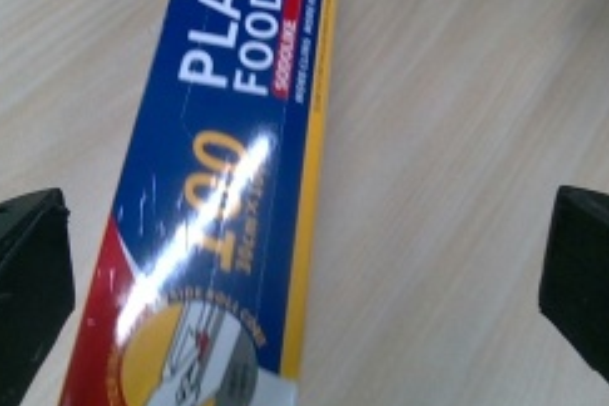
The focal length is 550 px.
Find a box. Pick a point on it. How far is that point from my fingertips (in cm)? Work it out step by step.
Where the fingertips would meet: pixel (299, 214), depth ~ 11.4 cm
Box: pixel (224, 204), depth ~ 13.8 cm
Ahead = object depth - fingertip depth = 13.8 - 11.4 = 2.4 cm
Right of the fingertips ~ -1.7 cm
Down from the fingertips ~ -0.1 cm
Distance = sqrt(ahead**2 + right**2 + down**2) = sqrt(2.4**2 + (-1.7)**2 + (-0.1)**2) = 2.9 cm
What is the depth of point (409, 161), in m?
0.217
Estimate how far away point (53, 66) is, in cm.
21.0
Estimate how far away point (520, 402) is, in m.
0.186
